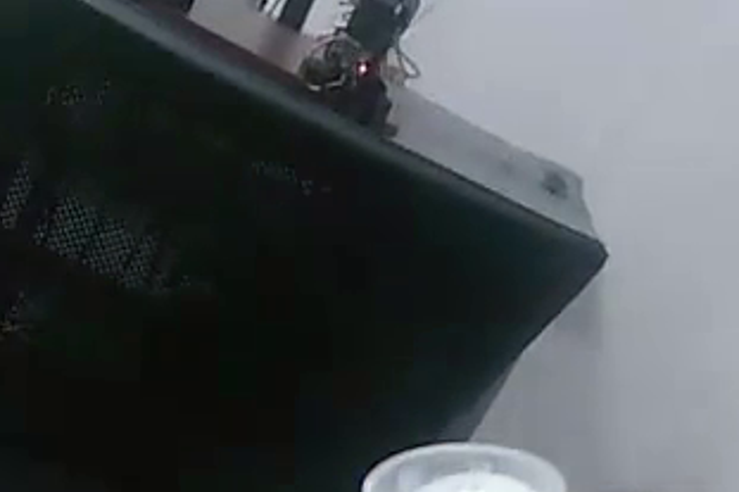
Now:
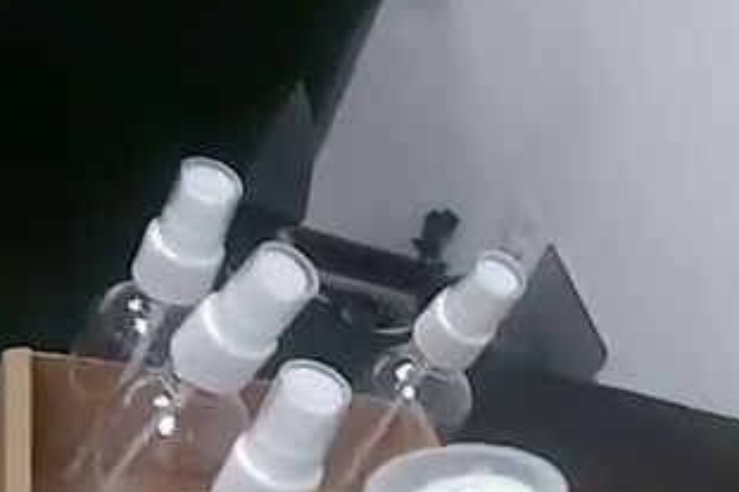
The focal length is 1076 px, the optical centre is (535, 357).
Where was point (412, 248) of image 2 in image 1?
out of view
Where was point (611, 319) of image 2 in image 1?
out of view
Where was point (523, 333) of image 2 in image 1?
out of view
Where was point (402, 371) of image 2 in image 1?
out of view
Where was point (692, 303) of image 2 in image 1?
out of view
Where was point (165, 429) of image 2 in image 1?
out of view
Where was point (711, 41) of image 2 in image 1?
out of view
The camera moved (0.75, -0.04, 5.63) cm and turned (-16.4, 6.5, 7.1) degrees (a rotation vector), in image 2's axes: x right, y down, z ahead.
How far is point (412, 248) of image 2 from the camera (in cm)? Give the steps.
Match in image 1: out of view, so can't triangulate
Depth ≈ 205.7 cm
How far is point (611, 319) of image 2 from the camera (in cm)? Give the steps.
Match in image 1: out of view, so can't triangulate
Depth ≈ 143.9 cm
